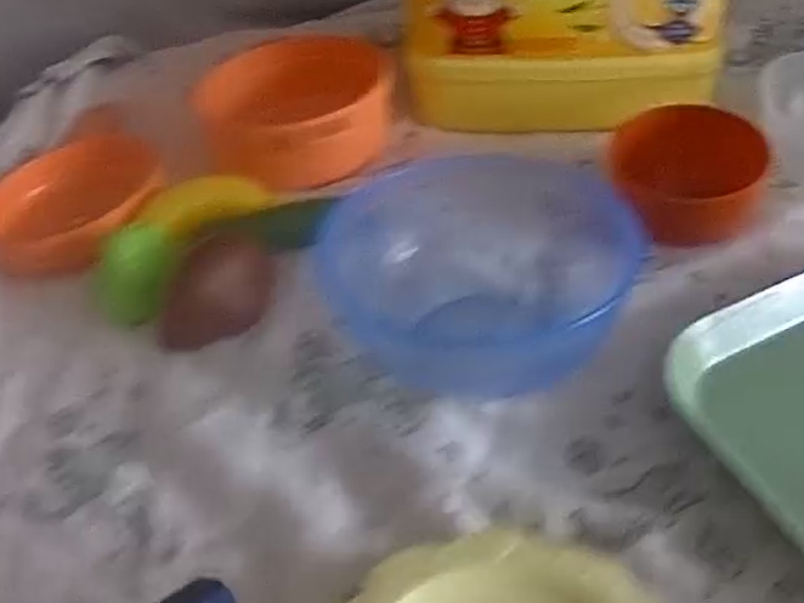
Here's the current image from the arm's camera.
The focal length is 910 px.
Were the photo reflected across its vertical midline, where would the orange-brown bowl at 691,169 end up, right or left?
left
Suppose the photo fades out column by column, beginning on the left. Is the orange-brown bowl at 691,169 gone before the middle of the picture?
no
